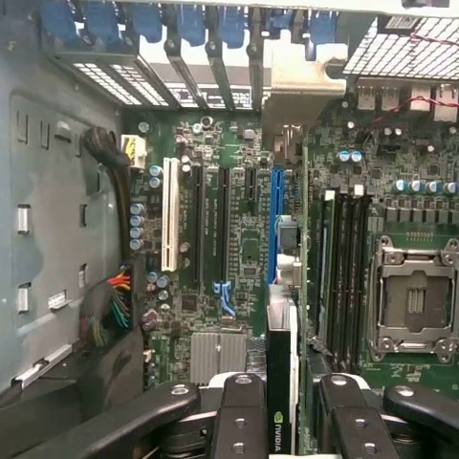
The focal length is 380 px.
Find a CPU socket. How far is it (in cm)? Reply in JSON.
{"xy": [415, 298], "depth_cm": 30.2}
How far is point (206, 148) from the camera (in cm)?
29.4
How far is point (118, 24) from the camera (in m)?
0.177
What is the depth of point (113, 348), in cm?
23.2
